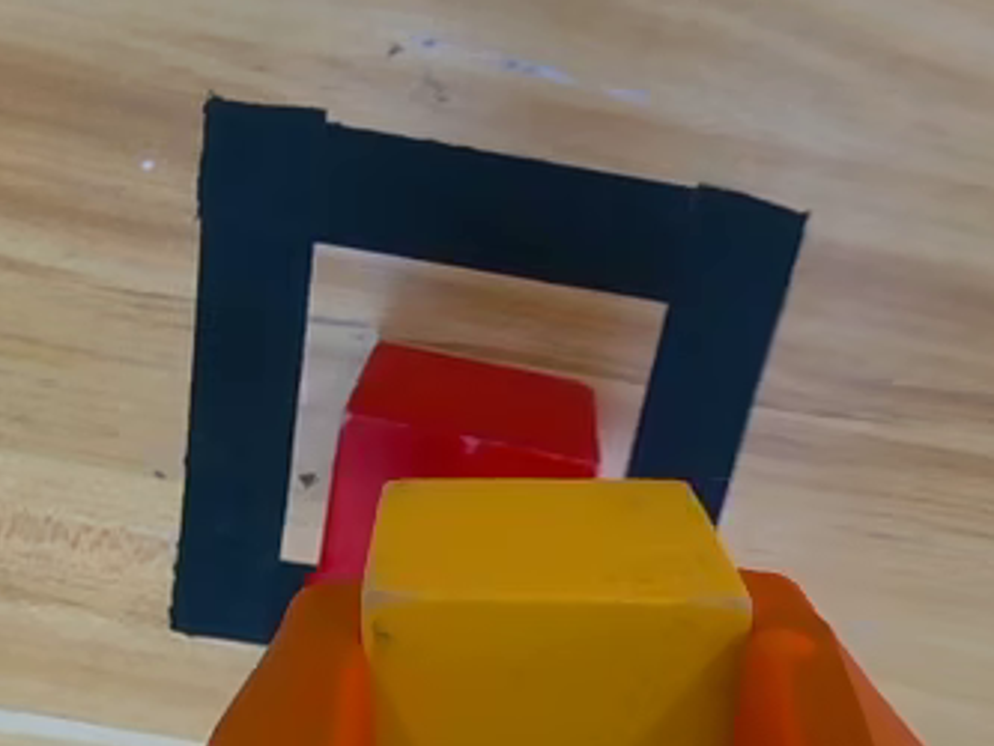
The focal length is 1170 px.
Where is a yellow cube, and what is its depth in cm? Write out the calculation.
Pixel: (550, 622)
Edges: (374, 689), (735, 689)
Size in pixels = 735 − 374 = 361 px
True size ≈ 3.9 cm
Distance from the camera = focal length × true size / size in pixels = 1170 × 3.9 / 361 = 12.6 cm
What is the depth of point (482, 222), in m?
0.200
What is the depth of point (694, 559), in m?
0.131
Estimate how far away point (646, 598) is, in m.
0.124
